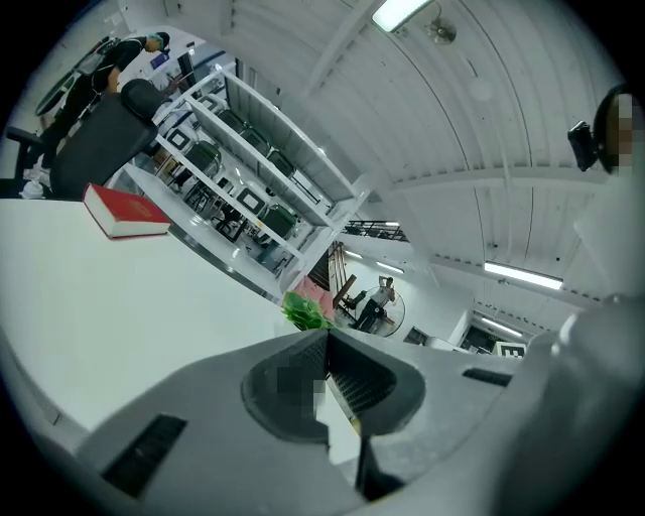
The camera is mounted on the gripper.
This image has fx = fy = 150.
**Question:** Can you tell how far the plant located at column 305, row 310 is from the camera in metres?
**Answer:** approx. 0.37 m

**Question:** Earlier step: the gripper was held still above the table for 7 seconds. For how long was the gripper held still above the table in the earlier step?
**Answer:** 7 seconds

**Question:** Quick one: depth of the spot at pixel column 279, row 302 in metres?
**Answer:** approx. 1.36 m

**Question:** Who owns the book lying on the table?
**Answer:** Can't tell from the photo

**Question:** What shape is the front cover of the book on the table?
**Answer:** Rectangular

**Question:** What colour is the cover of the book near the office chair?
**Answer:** Red

